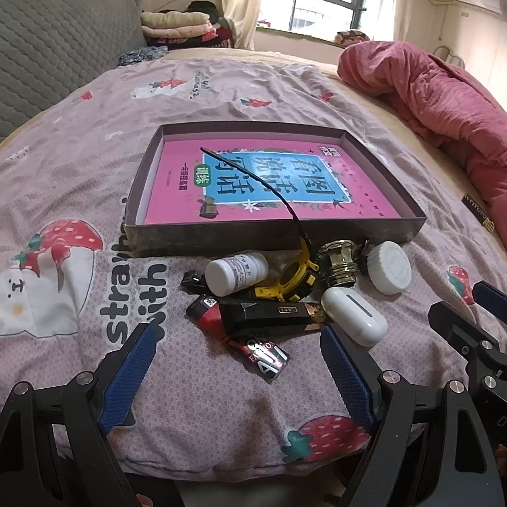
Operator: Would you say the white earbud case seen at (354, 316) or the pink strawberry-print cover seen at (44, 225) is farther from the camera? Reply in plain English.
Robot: Probably the pink strawberry-print cover.
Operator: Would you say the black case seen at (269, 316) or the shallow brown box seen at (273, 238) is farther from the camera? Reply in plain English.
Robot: Probably the shallow brown box.
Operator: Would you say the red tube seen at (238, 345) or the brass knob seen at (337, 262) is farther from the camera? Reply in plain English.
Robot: Probably the brass knob.
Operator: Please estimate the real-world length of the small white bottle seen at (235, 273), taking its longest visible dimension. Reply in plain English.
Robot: 2.0 inches end to end.
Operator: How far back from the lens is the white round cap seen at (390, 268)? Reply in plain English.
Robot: Looks like 7.7 inches.
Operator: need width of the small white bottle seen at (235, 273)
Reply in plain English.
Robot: Just about 1.0 inches.
